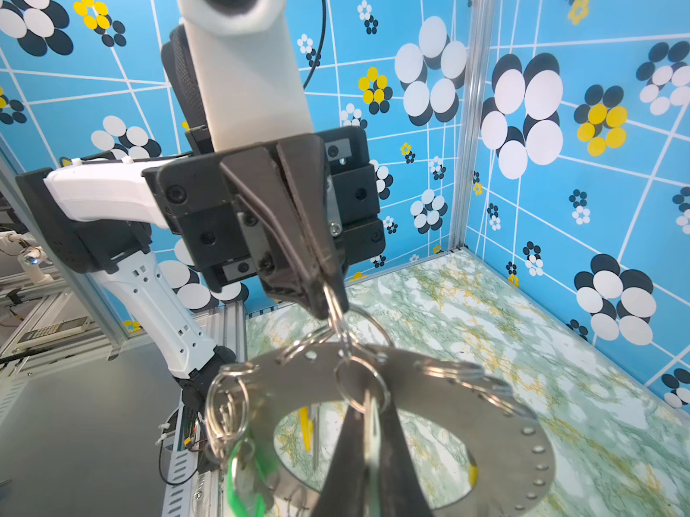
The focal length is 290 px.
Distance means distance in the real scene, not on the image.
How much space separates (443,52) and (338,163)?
2.467ft

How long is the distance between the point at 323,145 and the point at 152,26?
636mm

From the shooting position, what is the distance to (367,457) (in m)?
0.069

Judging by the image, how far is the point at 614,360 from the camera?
1.931ft

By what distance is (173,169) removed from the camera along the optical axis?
0.124 metres

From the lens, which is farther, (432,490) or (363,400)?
(432,490)

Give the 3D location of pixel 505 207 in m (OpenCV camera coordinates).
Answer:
(0.454, -0.136, 0.783)

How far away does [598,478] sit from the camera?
42.3 centimetres

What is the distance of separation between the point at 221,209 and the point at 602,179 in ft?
2.311

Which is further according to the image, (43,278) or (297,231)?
(43,278)

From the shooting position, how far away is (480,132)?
807 millimetres

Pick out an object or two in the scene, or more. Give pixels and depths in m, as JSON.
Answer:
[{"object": "thin silvery key", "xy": [371, 434], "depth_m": 0.076}]

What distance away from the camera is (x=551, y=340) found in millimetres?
625

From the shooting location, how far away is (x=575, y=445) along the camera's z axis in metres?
0.462

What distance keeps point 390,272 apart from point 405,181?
0.288 m

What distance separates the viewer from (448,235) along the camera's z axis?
99.8 centimetres

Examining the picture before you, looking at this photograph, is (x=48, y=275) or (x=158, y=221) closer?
(x=158, y=221)

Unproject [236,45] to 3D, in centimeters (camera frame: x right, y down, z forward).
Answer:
(-4.3, -8.0, 11.8)
